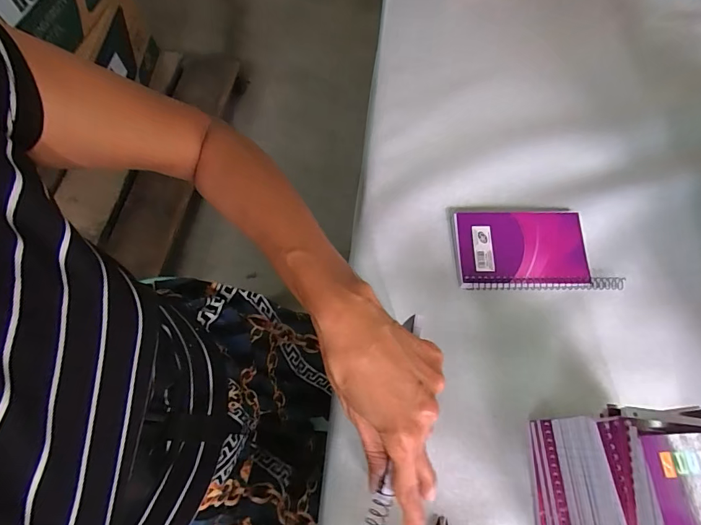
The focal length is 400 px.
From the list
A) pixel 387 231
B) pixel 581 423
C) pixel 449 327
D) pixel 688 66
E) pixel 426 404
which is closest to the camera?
pixel 426 404

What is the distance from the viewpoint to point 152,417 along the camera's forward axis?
33.6 cm

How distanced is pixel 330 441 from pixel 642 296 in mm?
340

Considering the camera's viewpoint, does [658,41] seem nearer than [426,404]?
No

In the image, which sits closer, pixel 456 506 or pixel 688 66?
pixel 456 506

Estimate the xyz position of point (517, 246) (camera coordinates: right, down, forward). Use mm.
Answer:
(174, -17, 411)

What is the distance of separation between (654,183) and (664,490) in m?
0.357

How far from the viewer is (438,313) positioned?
1.283ft

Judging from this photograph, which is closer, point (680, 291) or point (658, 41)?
point (680, 291)

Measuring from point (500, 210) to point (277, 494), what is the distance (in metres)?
0.415

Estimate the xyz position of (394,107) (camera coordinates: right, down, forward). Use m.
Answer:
(0.057, -0.201, 0.512)

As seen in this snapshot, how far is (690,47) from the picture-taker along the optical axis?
1.757ft

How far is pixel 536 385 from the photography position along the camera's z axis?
0.367 metres

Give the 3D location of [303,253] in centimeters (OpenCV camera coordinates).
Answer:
(-3.3, -0.6, 27.4)

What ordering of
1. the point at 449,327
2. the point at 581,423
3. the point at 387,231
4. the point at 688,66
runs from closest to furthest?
the point at 581,423
the point at 449,327
the point at 387,231
the point at 688,66

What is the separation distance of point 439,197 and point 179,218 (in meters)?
1.153

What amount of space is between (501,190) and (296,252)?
10.81 inches

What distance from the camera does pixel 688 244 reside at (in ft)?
1.390

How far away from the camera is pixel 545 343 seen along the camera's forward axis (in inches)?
15.04

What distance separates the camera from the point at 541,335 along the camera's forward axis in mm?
385

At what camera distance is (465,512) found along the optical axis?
328 millimetres

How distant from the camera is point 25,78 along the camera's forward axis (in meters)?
0.211

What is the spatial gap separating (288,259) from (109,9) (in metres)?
1.358
